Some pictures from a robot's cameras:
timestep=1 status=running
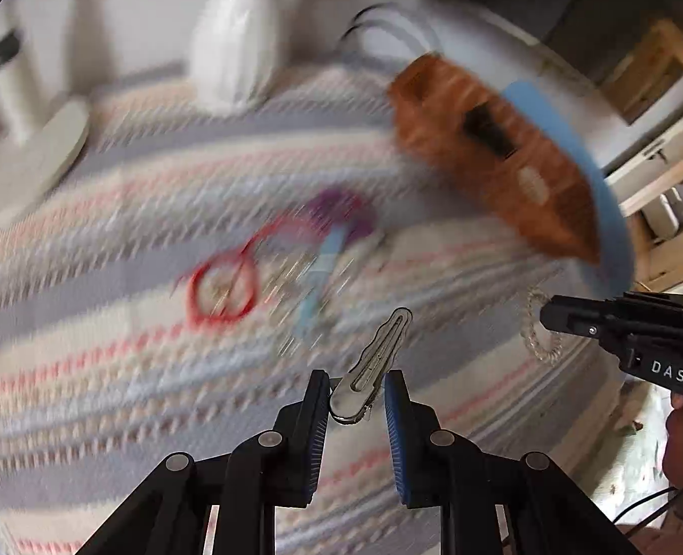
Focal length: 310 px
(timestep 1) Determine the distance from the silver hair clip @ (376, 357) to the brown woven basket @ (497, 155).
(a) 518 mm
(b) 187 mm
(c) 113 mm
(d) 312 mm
(d)
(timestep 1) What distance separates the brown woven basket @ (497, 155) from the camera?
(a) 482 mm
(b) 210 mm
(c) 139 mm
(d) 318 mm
(d)
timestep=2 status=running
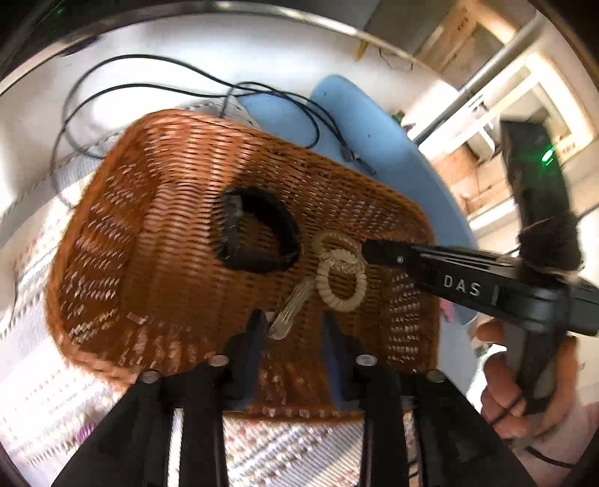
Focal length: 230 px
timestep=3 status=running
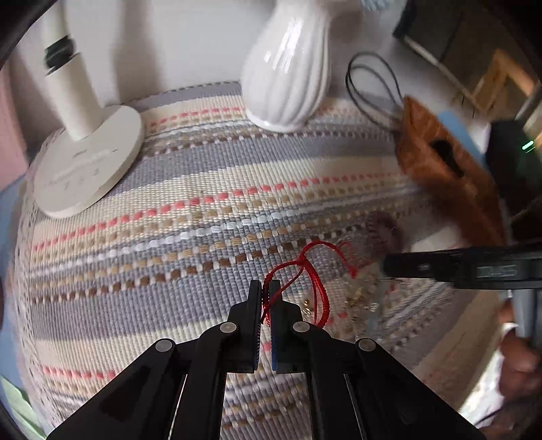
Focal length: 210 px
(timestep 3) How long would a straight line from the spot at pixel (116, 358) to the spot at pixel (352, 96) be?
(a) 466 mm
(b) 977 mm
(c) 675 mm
(a)
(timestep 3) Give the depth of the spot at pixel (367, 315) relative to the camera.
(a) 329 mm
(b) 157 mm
(b)
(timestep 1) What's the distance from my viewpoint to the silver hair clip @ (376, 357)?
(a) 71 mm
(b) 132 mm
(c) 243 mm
(b)
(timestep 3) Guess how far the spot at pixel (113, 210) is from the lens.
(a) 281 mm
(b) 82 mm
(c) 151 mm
(c)
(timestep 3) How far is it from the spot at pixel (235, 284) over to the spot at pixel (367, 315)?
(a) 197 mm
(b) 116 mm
(b)
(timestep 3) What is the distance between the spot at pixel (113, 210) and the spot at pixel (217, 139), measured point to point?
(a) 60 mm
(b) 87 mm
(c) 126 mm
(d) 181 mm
(c)
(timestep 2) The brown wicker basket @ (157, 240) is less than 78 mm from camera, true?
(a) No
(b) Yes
(a)
